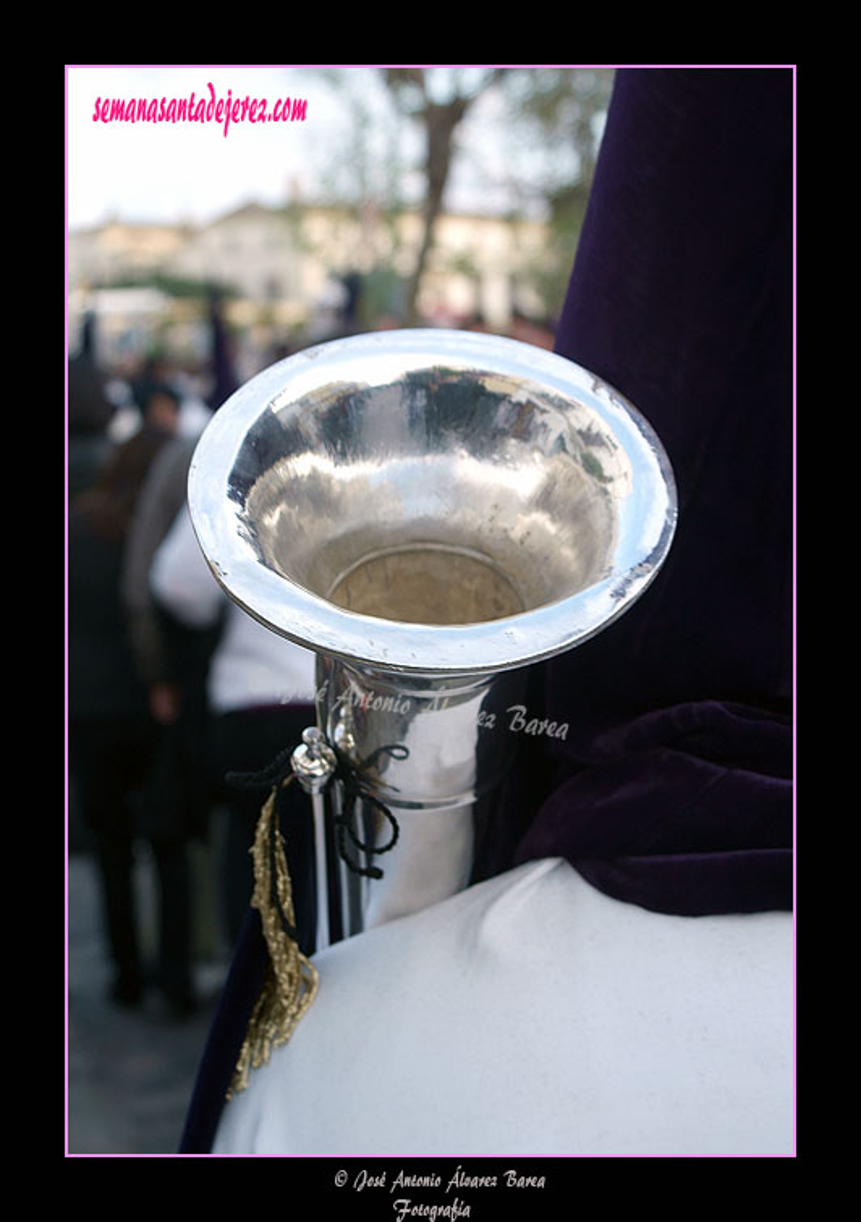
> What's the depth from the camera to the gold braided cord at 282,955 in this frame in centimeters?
67
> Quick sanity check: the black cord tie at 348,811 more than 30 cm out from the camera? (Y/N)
Y.
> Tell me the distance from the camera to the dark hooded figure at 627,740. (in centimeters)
67
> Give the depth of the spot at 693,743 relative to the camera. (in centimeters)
67
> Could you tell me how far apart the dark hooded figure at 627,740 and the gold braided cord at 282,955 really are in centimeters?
18
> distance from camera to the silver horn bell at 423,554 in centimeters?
67
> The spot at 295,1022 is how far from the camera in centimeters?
67
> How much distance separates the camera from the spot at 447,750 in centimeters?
65
